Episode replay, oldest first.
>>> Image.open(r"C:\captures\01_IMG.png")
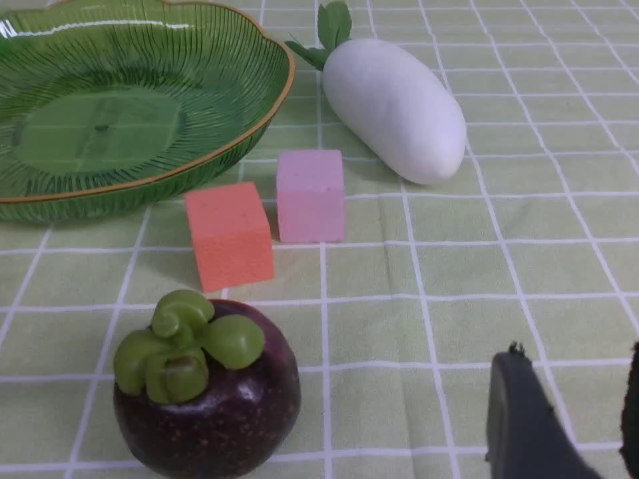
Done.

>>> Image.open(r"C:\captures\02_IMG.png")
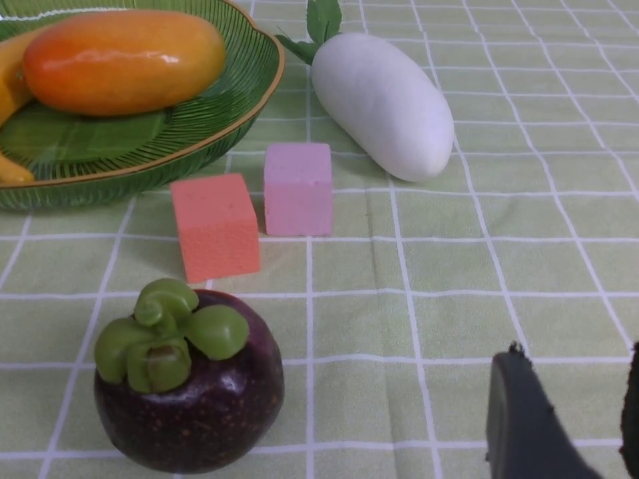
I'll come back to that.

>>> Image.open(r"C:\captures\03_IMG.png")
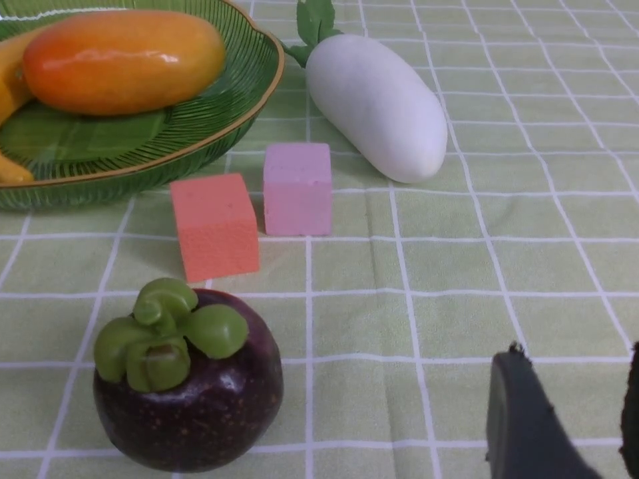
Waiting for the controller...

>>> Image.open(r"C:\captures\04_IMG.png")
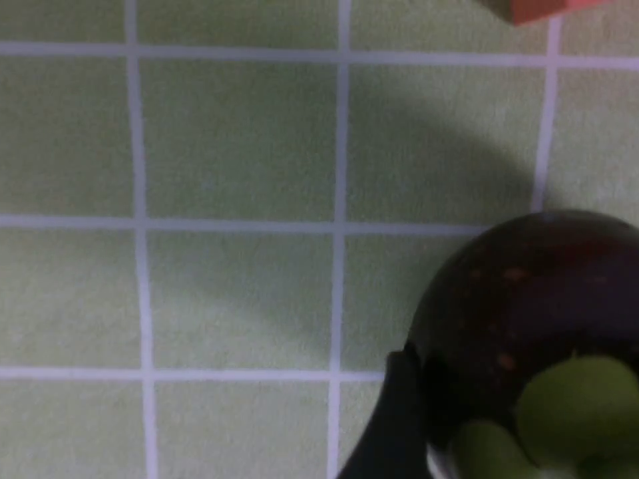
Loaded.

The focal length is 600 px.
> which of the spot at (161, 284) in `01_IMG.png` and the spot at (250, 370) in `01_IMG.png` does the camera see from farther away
spot at (161, 284) in `01_IMG.png`
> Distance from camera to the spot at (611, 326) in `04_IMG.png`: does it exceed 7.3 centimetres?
yes
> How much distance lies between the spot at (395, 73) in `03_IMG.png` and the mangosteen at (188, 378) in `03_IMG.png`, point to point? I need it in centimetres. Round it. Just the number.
22
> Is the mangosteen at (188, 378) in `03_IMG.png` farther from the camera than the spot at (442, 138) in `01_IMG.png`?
no
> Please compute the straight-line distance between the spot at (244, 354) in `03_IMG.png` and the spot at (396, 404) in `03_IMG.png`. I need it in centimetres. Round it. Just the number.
7
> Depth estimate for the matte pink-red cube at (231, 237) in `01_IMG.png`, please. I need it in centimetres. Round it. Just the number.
28
